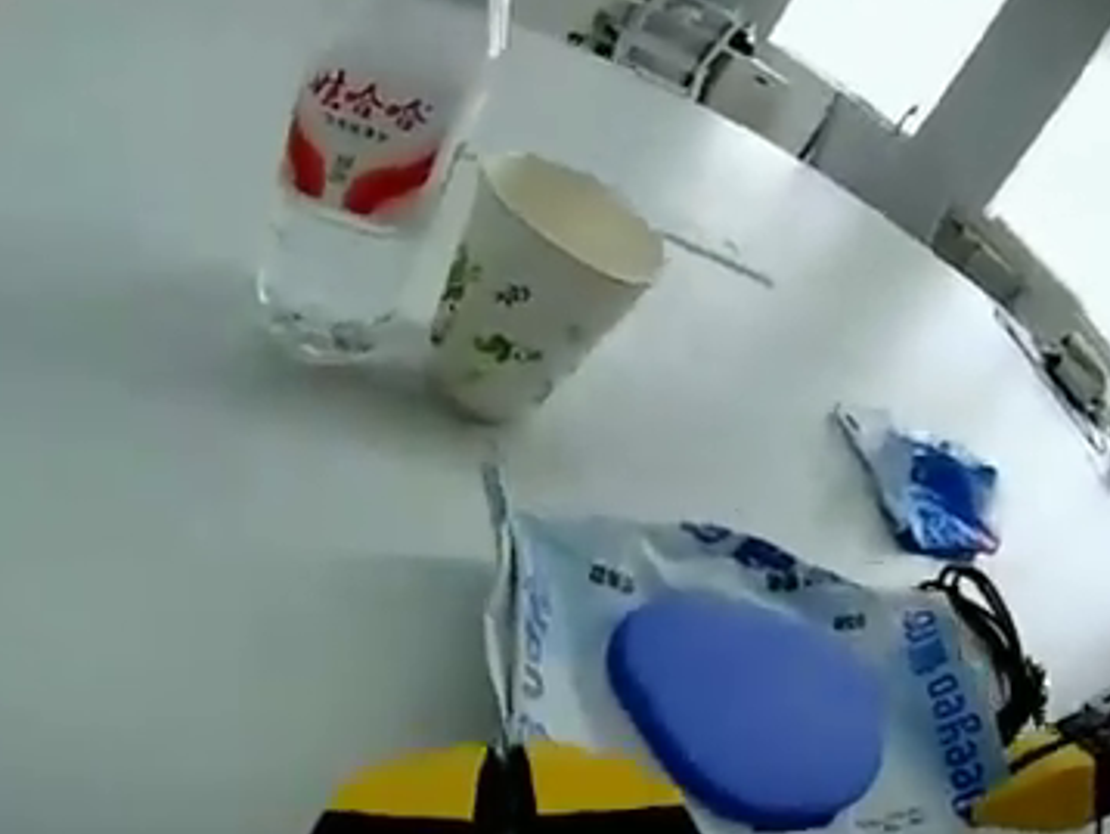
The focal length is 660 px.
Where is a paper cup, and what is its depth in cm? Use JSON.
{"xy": [553, 261], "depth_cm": 18.5}
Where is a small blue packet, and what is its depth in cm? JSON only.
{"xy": [937, 491], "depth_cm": 35.6}
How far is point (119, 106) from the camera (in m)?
0.293
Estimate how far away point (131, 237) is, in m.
0.233
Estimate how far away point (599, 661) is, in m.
0.177
